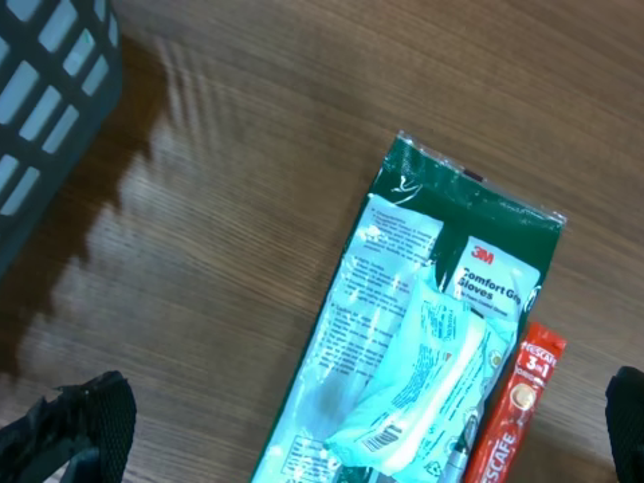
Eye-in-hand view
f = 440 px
From the hand's current position, the thin red coffee sachet at (542, 348) is to the right.
The distance between the lens and the thin red coffee sachet at (542, 348) is 30.8 centimetres.
